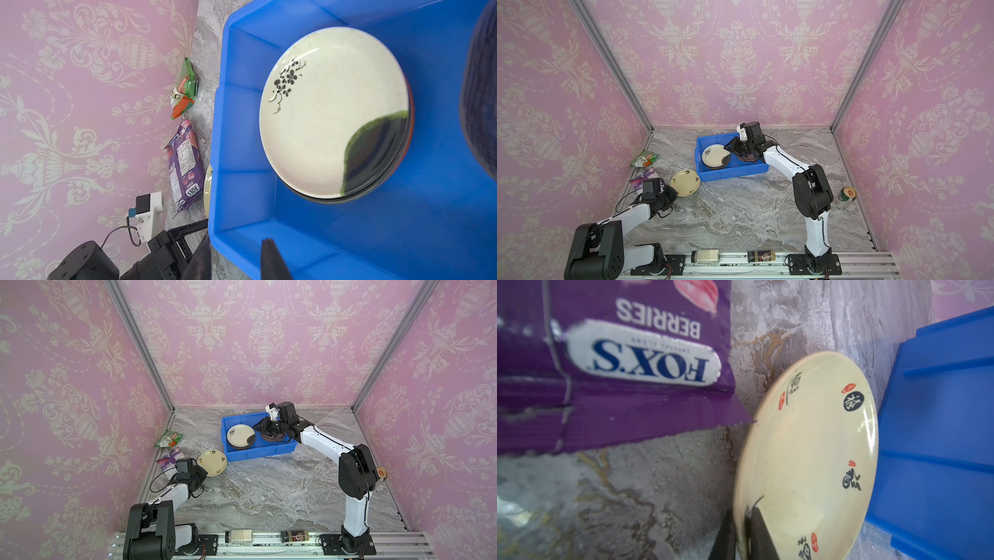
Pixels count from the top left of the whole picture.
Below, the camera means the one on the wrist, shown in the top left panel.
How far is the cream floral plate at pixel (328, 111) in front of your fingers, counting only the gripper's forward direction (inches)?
6.0 inches
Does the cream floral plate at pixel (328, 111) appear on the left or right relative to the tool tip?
right
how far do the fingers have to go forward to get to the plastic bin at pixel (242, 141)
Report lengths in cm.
18.0 centimeters
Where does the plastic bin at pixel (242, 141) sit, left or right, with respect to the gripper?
right
